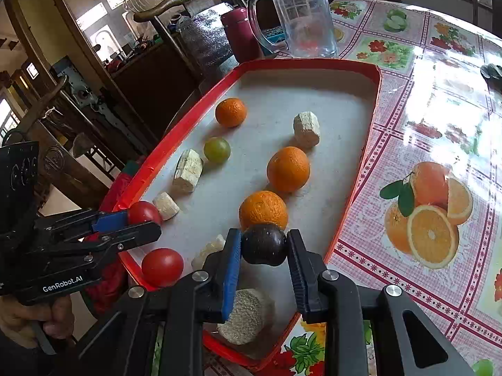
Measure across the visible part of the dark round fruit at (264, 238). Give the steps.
Real span: about 2.3 cm
Edges: (264, 223), (264, 263)
Span in pixels = 263 - 223 = 40 px
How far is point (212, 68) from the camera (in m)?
0.656
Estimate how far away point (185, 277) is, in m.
0.077
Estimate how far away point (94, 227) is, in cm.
15.4
